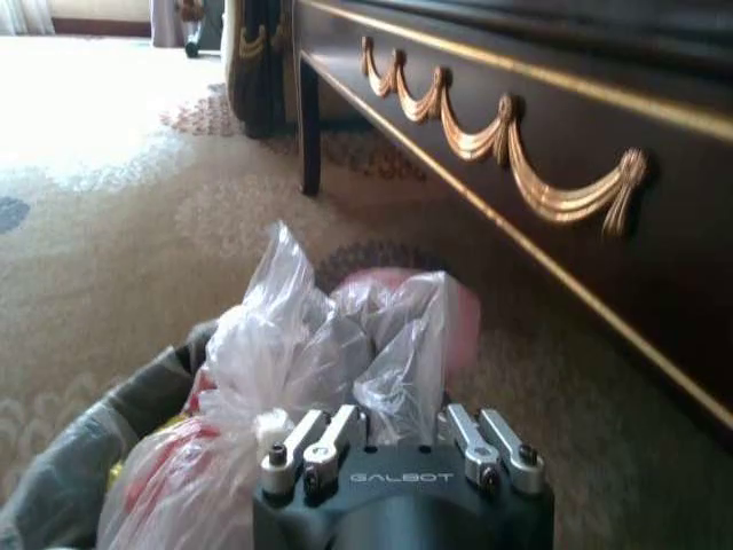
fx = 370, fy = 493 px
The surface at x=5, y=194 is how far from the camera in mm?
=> The surface at x=5, y=194 sits about 1026 millimetres away.
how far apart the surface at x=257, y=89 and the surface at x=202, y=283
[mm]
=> Somewhere around 851 millimetres.
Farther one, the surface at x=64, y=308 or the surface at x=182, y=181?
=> The surface at x=182, y=181 is the farther one.
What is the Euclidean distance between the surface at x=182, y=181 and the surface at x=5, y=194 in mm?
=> About 449 millimetres.
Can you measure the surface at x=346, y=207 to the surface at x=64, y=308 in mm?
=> My estimate is 684 millimetres.
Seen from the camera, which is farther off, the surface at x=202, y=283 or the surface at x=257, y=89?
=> The more distant is the surface at x=257, y=89.
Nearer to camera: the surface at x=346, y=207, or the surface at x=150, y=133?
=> The surface at x=346, y=207 is in front.
